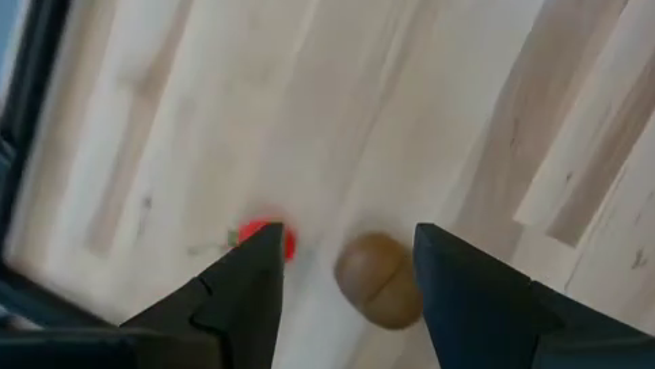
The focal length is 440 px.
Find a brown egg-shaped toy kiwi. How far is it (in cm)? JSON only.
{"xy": [373, 272], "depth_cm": 27.6}
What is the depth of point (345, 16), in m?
0.296
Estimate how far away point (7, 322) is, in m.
0.389
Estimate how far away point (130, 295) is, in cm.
36.1
